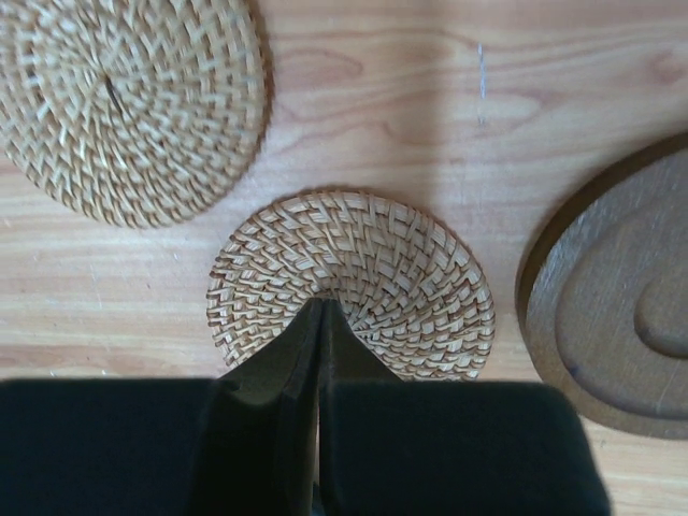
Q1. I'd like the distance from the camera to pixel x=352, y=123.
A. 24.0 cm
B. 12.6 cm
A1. B

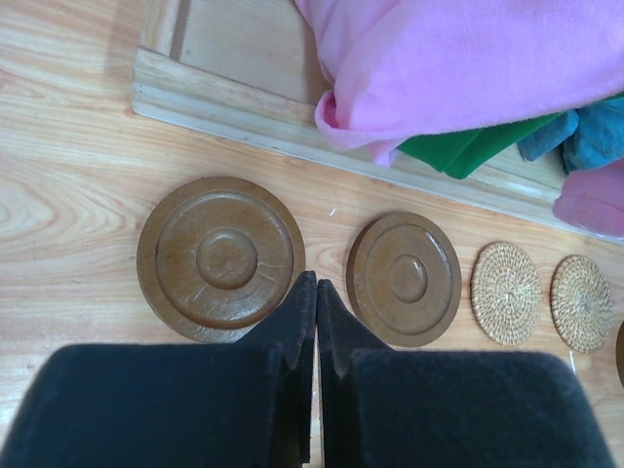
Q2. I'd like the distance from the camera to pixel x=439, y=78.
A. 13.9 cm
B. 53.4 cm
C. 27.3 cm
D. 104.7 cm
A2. A

